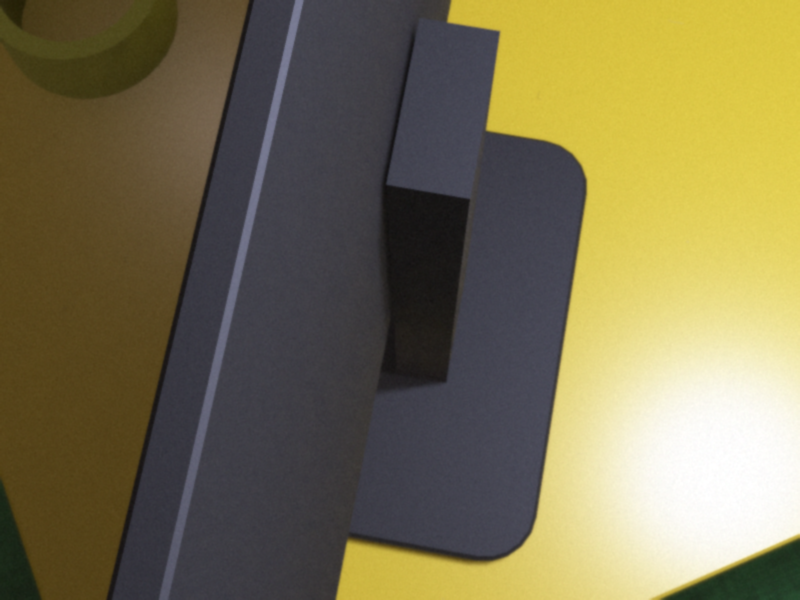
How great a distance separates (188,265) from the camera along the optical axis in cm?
17.9

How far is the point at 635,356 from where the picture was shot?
64.8 centimetres

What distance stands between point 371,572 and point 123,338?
173 millimetres

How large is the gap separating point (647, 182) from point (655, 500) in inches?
6.55

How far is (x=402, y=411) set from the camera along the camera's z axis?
0.632 metres

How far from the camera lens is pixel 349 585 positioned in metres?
0.620

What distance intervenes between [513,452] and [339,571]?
0.159m

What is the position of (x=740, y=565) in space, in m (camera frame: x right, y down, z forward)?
(0.361, 0.282, 1.357)

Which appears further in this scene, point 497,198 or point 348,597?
point 497,198

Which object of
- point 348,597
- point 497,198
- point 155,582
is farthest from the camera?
point 497,198

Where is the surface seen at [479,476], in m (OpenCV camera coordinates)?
(0.039, 0.086, 0.623)

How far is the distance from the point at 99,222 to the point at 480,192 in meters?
0.200

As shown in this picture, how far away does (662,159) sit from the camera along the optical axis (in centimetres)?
67.6

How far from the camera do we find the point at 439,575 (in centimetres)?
62.1

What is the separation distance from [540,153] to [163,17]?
210 mm

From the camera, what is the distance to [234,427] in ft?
0.641

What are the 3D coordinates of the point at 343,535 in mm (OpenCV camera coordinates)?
(-21, 88, 479)

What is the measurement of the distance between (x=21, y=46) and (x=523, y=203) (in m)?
0.266

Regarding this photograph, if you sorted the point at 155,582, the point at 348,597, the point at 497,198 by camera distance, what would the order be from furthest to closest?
the point at 497,198
the point at 348,597
the point at 155,582

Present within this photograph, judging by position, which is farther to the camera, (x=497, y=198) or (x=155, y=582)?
(x=497, y=198)

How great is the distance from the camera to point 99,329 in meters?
0.654

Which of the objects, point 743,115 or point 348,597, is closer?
point 348,597

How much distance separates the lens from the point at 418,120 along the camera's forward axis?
381mm
